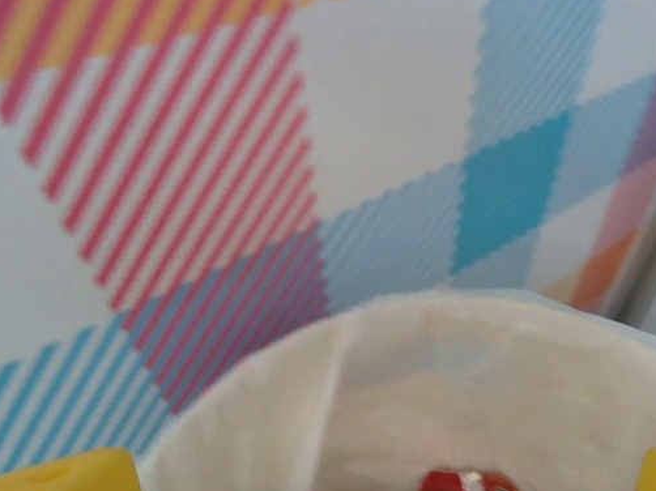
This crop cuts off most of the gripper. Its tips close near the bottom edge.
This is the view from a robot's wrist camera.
On which side, left or right, of the fingers is the bin @ x=267, y=449?
left

Depth reading at the bin @ x=267, y=449? Use cm. Just the number.
24.2

